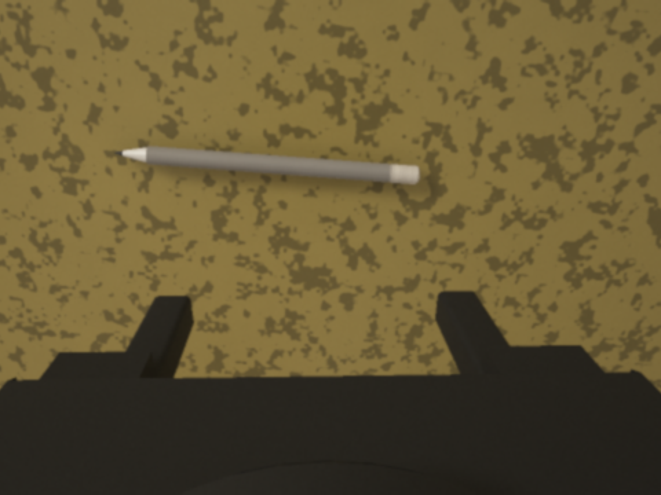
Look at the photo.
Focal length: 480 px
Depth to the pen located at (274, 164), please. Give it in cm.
19.5 centimetres.

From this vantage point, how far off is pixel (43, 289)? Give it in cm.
22.5 centimetres.

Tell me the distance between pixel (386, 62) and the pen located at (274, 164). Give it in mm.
59 millimetres.

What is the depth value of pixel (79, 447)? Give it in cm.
6.9 centimetres.

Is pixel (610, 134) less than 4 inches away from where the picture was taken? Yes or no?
No.

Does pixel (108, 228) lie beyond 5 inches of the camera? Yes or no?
Yes.

